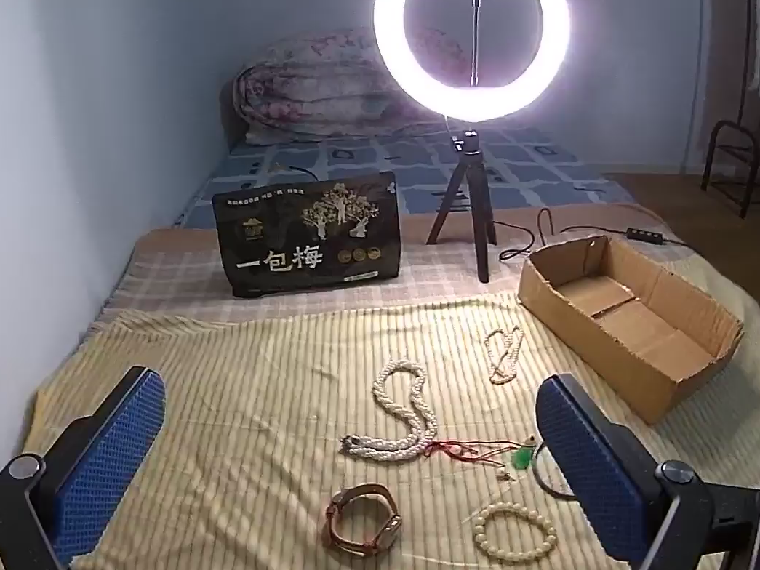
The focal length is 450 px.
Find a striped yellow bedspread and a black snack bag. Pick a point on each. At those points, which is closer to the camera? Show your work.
Striped yellow bedspread: at (244, 395), depth ≈ 42.9 cm
Black snack bag: at (285, 238), depth ≈ 57.4 cm
Depths: 42.9 < 57.4
Answer: striped yellow bedspread
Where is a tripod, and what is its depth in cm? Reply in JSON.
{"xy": [471, 162], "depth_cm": 58.8}
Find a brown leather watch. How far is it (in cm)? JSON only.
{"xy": [390, 530], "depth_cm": 28.2}
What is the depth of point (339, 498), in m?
0.31
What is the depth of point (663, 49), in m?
1.61
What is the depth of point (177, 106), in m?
0.90
